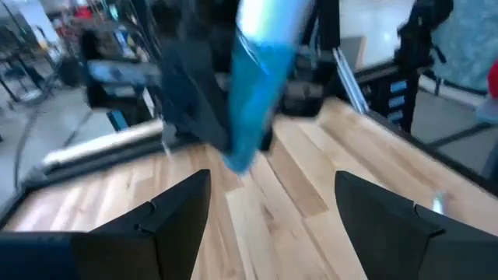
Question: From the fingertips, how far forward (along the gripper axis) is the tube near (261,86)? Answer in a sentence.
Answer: Along where the gripper points, the separation between its tips and the tube near (261,86) is 0.7 centimetres.

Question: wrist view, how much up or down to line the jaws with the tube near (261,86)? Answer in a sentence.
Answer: Viewed through the wrist-mounted camera, the tube near (261,86) is displaced vertically from the gripper's boresight by 4.2 centimetres up.

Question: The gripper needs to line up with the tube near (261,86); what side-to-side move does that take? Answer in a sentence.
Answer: With respect to the gripper tips, the lateral displacement of the tube near (261,86) is 0.6 centimetres left.

